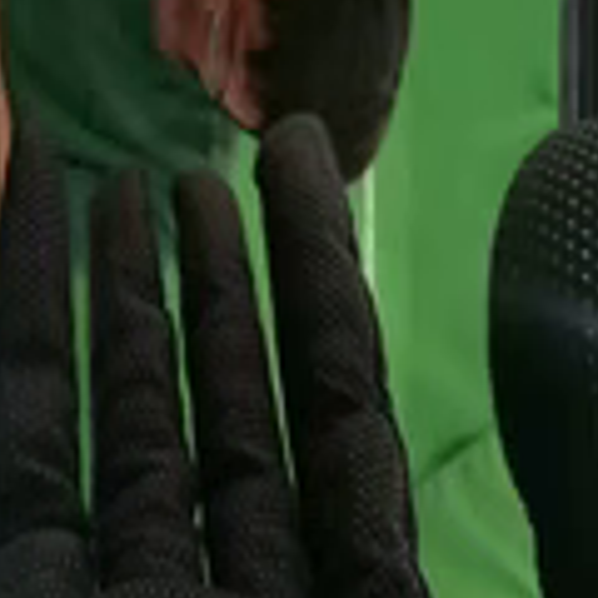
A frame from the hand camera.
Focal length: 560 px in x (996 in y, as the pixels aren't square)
How far back from the lens is the spot at pixel (450,356)?
(A) 0.39m
(B) 2.83m
(C) 0.75m
(D) 1.46m
D
What depth would a depth sensor at the camera report for the spot at pixel (460,470)?
(A) 1.47m
(B) 0.82m
(C) 2.62m
(D) 0.46m
A
Q: distance between the spot at pixel (416,117) and the spot at pixel (436,316)?
(A) 0.13m
(B) 0.28m
(C) 0.06m
(D) 0.60m
B
I'd like the distance from the camera to the spot at pixel (530,72).
(A) 1.47m
(B) 6.89m
(C) 0.68m
(D) 3.19m
A
the spot at pixel (436,316) further than 0.65m from cam
(A) No
(B) Yes
B
How far are the spot at pixel (465,161) and the spot at pixel (460,470) from each other?
(A) 0.27m
(B) 0.43m
B
What's the as-the-crow-flies distance from the spot at pixel (450,356) to the spot at pixel (530,72)?
(A) 0.93m
(B) 0.20m
(C) 0.43m
(D) 2.03m
C
What distance separates the spot at pixel (485,386) from the camera?
(A) 0.76m
(B) 1.47m
B
